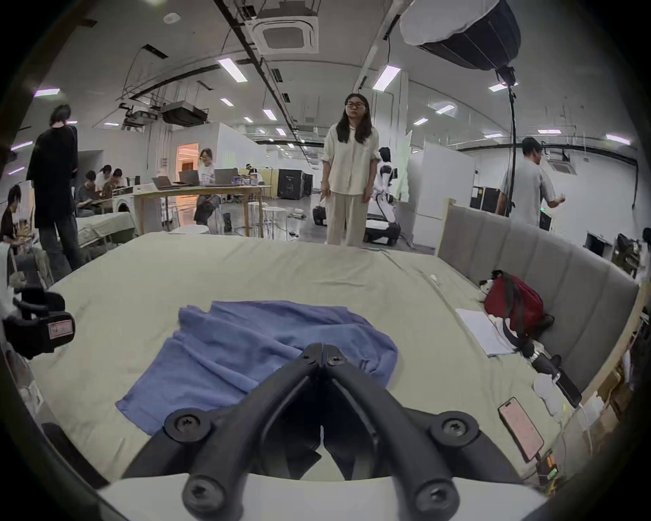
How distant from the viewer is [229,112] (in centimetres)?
545.6

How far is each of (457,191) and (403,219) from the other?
1117 millimetres

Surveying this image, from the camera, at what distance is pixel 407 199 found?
3208 mm

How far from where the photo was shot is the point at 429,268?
0.887 metres

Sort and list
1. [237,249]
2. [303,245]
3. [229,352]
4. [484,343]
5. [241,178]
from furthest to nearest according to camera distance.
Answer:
[241,178] → [303,245] → [237,249] → [484,343] → [229,352]

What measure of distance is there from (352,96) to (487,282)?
152.9 centimetres

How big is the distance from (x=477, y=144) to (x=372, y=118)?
4.521 m

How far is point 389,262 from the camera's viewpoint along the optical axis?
907 mm

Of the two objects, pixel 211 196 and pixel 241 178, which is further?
pixel 211 196

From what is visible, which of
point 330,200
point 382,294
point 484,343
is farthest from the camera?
point 330,200

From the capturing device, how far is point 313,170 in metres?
7.614

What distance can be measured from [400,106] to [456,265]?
6.031m

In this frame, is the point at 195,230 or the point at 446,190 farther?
the point at 446,190

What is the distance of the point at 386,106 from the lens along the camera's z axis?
14.546ft

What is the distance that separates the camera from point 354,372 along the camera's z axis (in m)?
0.078

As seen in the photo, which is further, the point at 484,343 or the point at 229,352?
the point at 484,343

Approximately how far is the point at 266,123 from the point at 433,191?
24.156 ft

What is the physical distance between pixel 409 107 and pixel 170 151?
28.637 ft

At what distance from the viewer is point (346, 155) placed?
1304 mm

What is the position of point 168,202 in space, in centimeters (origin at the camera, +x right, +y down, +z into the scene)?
(-234.5, -86.4, 216.1)

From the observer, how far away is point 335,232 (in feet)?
5.240

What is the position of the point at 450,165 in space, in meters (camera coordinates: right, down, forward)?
(1.996, -1.530, 2.422)

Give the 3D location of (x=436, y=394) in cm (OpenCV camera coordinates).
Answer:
(21.1, 25.6, 26.9)
